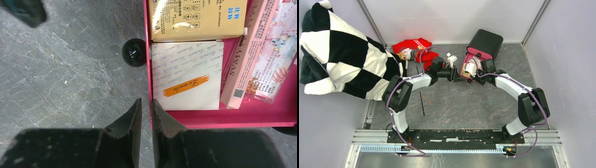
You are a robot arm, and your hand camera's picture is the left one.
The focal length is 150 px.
- Does the floral packet at [277, 52] lie on the left-hand or right-hand side of the gripper? Format: JSON
- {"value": "right"}
- Tell me which is closer to the gripper: the gold box at [196, 19] or the black knob at [134, 52]. Format: JSON
- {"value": "black knob"}
- How far does the white square card at [187, 75] sit to either side of the jaws (metres)? Roughly is fine. Format: JSON Positive means right.
- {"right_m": 0.05}
- if the hand moves 0.019 metres straight ahead, does it still fall short of the floral packet at [277, 52]
Format: JSON
- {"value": true}
